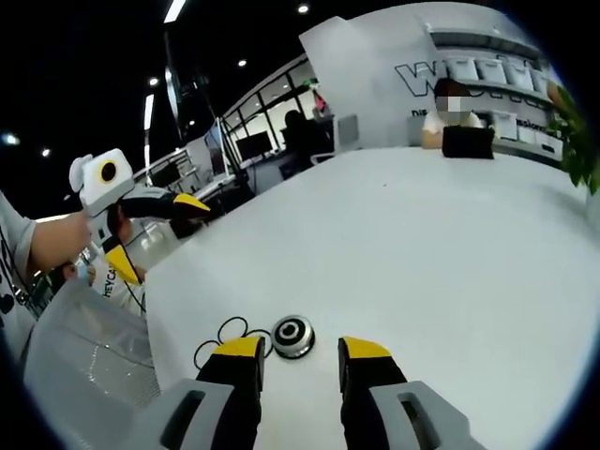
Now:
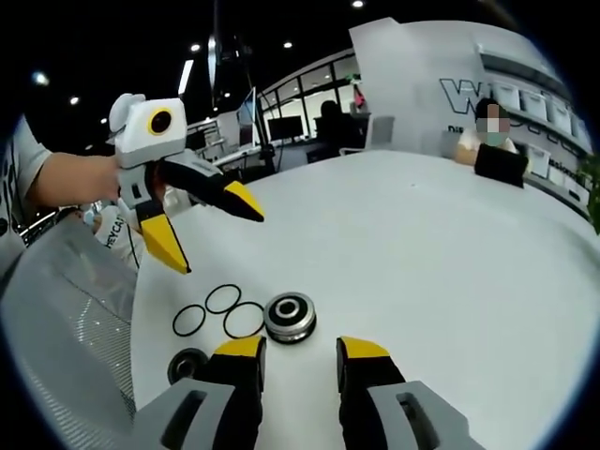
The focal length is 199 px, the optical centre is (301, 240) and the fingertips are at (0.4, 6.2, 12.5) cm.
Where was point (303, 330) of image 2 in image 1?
[305, 345]
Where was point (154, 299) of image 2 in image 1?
[170, 341]
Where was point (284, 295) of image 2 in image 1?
[285, 319]
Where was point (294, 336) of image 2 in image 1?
[297, 351]
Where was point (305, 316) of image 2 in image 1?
[304, 334]
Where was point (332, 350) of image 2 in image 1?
[332, 358]
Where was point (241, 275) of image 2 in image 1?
[239, 304]
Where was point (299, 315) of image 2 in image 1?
[300, 334]
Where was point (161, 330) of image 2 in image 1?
[185, 368]
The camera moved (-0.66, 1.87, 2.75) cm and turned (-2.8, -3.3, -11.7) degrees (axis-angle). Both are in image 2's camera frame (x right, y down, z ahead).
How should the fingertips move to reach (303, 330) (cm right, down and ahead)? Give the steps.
Same point in image 1: (305, 345)
Lens distortion: small
Corrected for the turn = (305, 345) rotated by (2.8, 3.3, 11.7) degrees = (296, 333)
Shift in x = 296 - 303 = -7 px, too small to triangulate
Estimated depth ≈ 13.9 cm
Right of the camera ≈ 0.2 cm
Down from the camera ≈ 6.8 cm
Offset = (right, down, depth) - fingertips = (0.2, 6.8, 13.9) - (0.4, 6.2, 12.5) = (-0.2, 0.6, 1.4) cm
Between the fingers? maybe
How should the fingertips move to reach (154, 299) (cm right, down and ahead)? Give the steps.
Same point in image 1: (170, 341)
Lens distortion: too large to triangulate
Estimated depth ≈ 20.5 cm
Right of the camera ≈ -19.8 cm
Down from the camera ≈ 8.0 cm
Offset = (right, down, depth) - fingertips = (-19.8, 8.0, 20.5) - (0.4, 6.2, 12.5) = (-20.2, 1.8, 8.0) cm
Between the fingers? no
